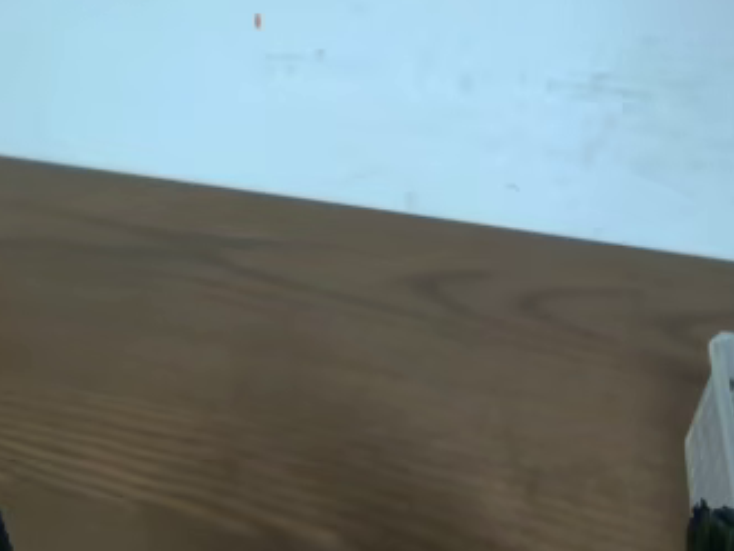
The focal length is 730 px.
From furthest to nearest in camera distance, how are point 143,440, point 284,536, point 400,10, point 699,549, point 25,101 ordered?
point 25,101 > point 400,10 > point 143,440 > point 284,536 > point 699,549

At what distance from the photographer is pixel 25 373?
505 mm

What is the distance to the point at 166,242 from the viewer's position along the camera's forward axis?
0.632 meters

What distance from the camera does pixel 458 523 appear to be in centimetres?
43.3

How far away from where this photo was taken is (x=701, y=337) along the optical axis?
57.2 cm

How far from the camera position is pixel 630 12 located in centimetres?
54.0

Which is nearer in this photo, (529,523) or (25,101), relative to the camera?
(529,523)

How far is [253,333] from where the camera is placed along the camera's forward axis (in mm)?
548

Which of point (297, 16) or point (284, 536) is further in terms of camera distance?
point (297, 16)

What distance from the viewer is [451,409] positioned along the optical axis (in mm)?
502

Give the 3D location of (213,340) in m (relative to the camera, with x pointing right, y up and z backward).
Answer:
(-0.116, -0.049, -0.541)

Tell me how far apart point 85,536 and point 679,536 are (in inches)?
13.82

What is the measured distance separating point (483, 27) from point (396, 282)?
8.30 inches

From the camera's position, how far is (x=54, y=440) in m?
0.462

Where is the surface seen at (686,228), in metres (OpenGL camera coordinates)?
(0.277, 0.040, -0.641)

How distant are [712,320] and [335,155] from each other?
346 millimetres

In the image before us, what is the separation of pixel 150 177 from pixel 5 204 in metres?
0.135

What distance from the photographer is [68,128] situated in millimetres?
693

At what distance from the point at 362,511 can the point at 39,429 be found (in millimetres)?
220

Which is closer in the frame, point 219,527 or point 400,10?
point 219,527

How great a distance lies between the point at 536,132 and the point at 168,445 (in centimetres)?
38.3

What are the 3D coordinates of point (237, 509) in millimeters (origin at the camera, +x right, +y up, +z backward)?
(-78, -141, -431)

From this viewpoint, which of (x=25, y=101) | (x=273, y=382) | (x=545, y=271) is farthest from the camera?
(x=25, y=101)
